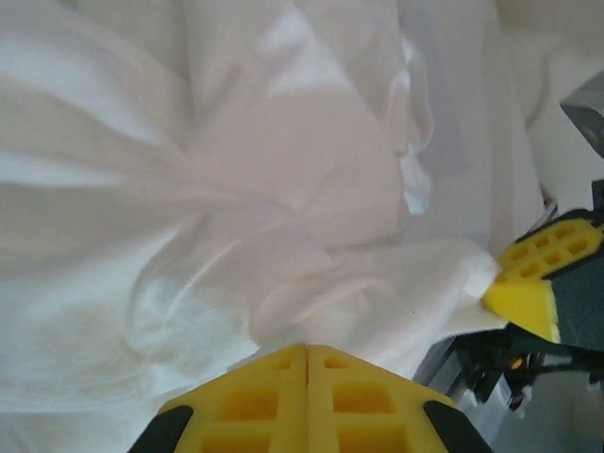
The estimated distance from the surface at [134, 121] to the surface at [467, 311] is 18.1 centimeters.
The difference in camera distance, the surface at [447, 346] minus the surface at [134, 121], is 20.1 centimeters.
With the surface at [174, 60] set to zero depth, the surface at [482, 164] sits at 27.1 centimeters.
